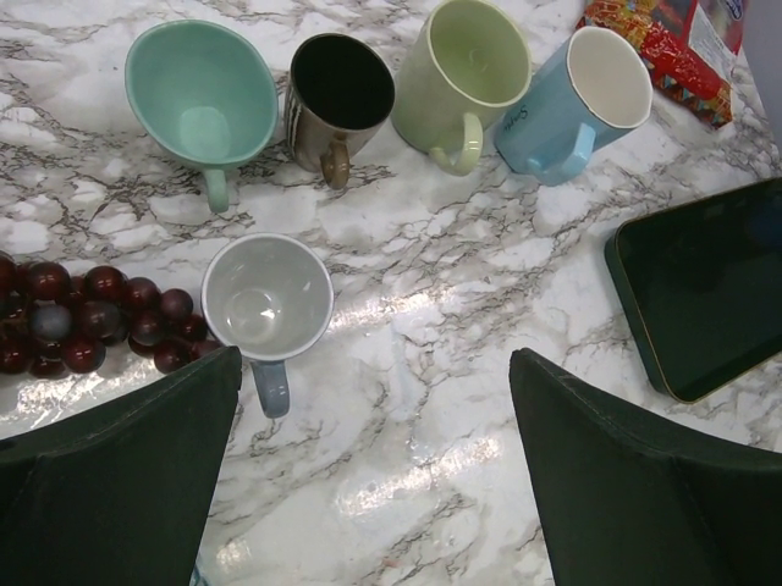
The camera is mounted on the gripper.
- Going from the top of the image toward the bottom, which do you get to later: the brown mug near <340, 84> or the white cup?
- the white cup
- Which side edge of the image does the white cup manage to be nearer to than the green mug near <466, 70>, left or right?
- left
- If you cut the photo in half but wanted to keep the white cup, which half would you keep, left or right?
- left
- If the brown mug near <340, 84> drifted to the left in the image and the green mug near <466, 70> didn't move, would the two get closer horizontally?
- no
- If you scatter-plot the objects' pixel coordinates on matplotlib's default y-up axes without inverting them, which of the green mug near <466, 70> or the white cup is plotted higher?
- the white cup
